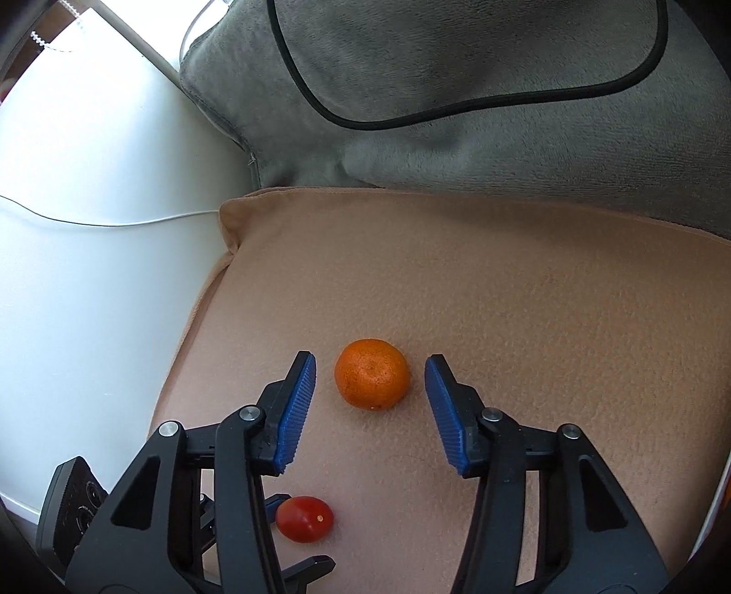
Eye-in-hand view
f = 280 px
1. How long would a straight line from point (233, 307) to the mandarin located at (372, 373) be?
18.1 cm
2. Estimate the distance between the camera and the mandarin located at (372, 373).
12.0 cm
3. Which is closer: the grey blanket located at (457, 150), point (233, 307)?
the grey blanket located at (457, 150)
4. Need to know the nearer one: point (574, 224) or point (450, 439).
point (450, 439)
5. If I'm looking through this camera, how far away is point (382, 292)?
16.9 cm
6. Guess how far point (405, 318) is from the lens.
15.3 cm
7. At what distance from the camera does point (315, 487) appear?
13.1 cm
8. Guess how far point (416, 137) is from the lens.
14.1 cm
